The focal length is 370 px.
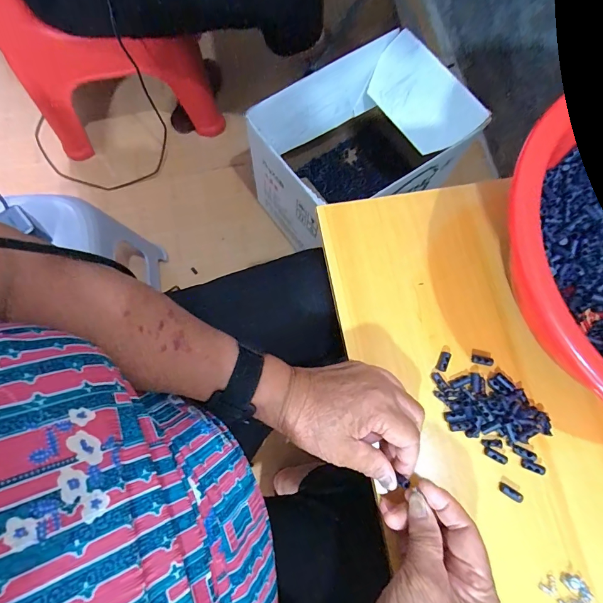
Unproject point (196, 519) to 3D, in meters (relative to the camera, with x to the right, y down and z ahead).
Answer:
(-0.063, 0.130, 0.221)

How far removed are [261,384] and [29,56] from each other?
821mm

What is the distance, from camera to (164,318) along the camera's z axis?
10.63 inches

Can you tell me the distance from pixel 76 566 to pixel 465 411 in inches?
11.93

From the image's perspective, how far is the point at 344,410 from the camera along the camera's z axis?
0.284 m

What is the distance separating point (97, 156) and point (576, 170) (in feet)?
3.383

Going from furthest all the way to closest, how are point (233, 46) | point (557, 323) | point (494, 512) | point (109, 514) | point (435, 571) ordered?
point (233, 46) → point (494, 512) → point (557, 323) → point (435, 571) → point (109, 514)

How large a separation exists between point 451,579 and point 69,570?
0.242 m

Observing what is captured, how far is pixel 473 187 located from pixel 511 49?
768mm

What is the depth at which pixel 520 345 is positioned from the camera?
1.188 ft

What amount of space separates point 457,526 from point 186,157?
3.265 ft

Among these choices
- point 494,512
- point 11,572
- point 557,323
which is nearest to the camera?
point 11,572

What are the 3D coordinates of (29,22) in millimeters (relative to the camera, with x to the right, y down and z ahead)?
(-478, -490, 651)

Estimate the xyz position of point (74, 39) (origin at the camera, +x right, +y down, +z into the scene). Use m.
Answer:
(-0.417, -0.481, 0.681)

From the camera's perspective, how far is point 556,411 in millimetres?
344

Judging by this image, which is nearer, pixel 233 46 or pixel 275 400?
pixel 275 400

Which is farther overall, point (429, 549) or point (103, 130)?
point (103, 130)

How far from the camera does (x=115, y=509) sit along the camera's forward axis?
0.542 ft

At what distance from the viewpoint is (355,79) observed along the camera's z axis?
79.1 centimetres

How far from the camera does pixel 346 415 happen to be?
0.283 meters

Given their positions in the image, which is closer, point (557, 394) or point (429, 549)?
point (429, 549)

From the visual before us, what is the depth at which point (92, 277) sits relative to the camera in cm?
25.0

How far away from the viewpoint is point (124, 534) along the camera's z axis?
0.162 metres
